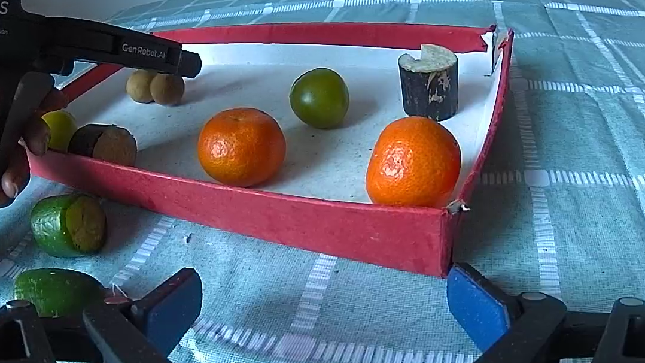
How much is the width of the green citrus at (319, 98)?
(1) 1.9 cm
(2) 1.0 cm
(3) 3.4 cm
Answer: (3)
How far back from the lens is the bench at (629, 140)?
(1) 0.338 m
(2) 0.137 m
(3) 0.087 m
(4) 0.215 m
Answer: (4)
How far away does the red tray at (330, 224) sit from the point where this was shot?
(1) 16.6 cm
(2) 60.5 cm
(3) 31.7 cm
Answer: (1)
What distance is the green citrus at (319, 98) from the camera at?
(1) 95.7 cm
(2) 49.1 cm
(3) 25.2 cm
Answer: (3)
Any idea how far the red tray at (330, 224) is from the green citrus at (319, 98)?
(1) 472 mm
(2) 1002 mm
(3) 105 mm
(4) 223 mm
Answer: (3)
